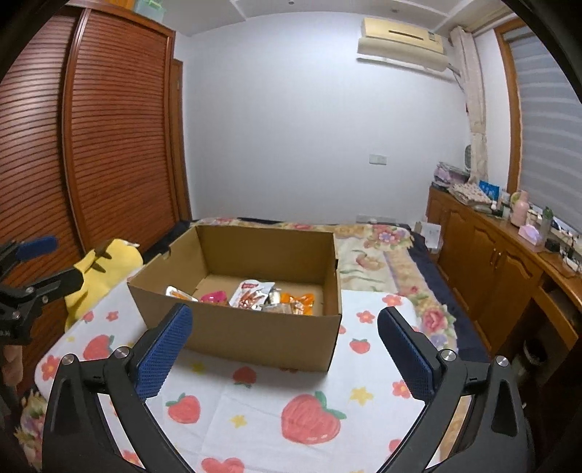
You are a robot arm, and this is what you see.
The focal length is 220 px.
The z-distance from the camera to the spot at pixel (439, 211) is 1690 mm.
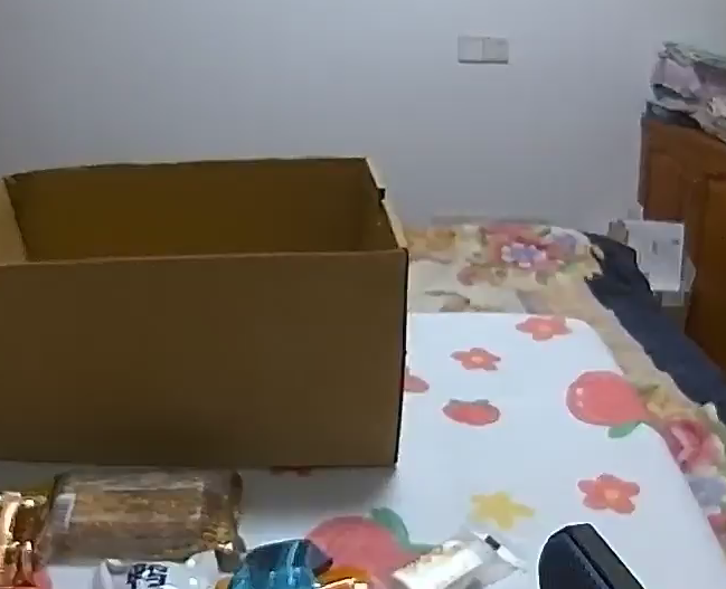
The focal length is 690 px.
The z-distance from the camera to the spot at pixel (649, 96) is 2222 mm.
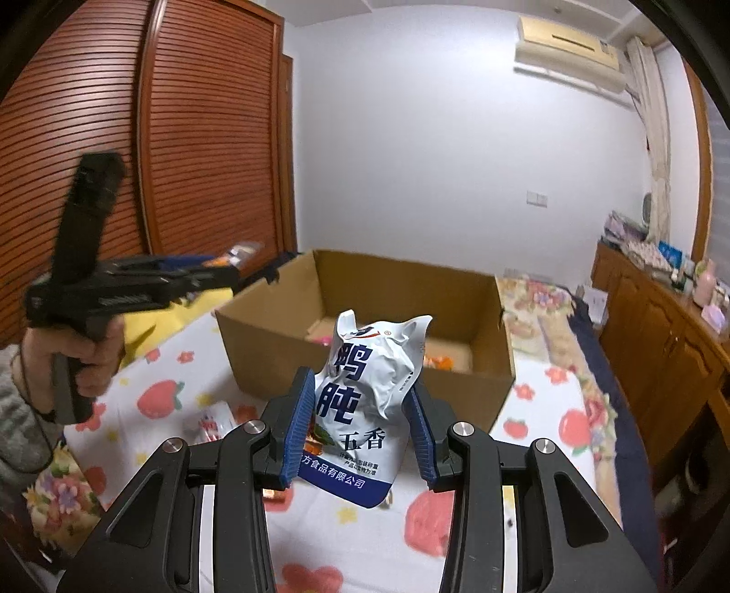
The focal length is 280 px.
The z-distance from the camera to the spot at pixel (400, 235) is 2166 mm.
